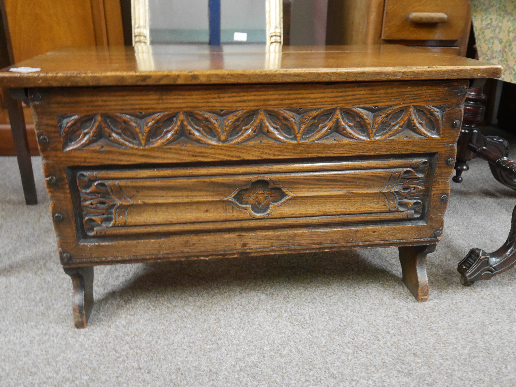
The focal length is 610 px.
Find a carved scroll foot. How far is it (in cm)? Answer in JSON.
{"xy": [81, 294], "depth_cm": 110.2}
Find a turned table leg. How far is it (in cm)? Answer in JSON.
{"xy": [469, 129], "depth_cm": 162.7}
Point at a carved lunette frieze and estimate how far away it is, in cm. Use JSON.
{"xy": [248, 125], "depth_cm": 100.8}
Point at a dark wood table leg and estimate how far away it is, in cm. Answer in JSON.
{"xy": [21, 147], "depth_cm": 155.6}
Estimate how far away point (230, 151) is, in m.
1.02
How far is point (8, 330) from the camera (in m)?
1.10
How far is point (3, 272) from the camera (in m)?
1.29
